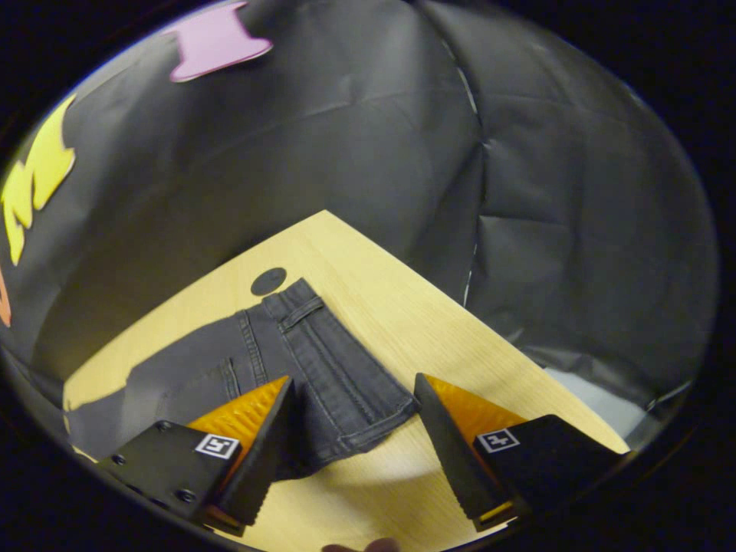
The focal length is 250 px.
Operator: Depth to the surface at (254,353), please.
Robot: 18.8 centimeters.
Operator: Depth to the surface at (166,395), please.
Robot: 15.4 centimeters.
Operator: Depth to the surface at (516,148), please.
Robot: 39.1 centimeters.
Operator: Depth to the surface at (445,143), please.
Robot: 41.4 centimeters.
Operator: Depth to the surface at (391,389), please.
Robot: 13.3 centimeters.
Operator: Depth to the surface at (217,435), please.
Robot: 6.0 centimeters.
